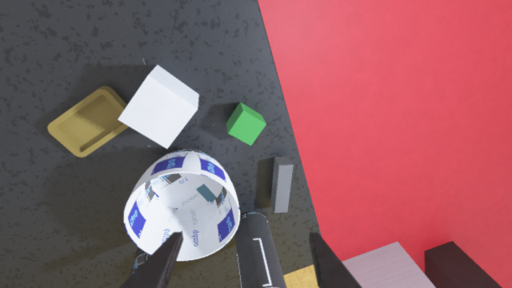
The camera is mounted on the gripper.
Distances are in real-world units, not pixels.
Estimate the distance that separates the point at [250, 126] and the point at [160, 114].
3.9 inches
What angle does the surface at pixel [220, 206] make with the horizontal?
74 degrees
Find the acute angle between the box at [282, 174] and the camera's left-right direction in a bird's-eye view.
87 degrees
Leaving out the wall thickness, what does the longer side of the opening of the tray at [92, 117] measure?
2.8 inches
